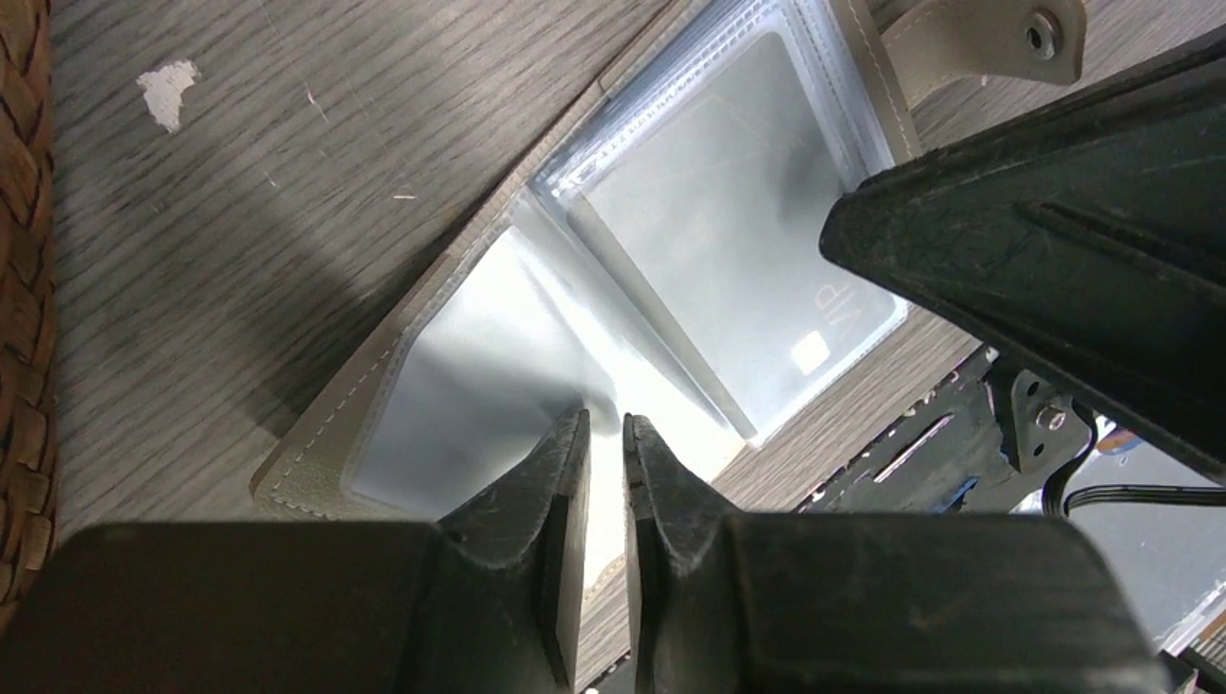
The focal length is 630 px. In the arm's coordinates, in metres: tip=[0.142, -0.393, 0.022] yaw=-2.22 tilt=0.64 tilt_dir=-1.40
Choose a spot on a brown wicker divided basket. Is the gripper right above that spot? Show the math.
Brown wicker divided basket: at (19, 367)
Spot straight below the gripper: (589, 412)
Gap right in the picture ≈ -0.092 m
Gap up in the picture ≈ 0.042 m
Picture right, in the arm's axes = (cos(yaw), sin(yaw)) = (cos(-2.22), sin(-2.22)) = (-0.605, -0.797)
Picture up, in the arm's axes = (-sin(yaw), cos(yaw)) = (0.797, -0.605)
Move = gap right × picture right + gap up × picture up = -0.092 × (-0.605, -0.797) + 0.042 × (0.797, -0.605) = (0.089, 0.048) m
New position = tip + move = (0.142, -0.393) + (0.089, 0.048) = (0.231, -0.345) m
Distance to move = √(0.089² + 0.048²) = 0.101 m
Lined up (within 0.02 m)? 0.101 ≥ 0.02, so no
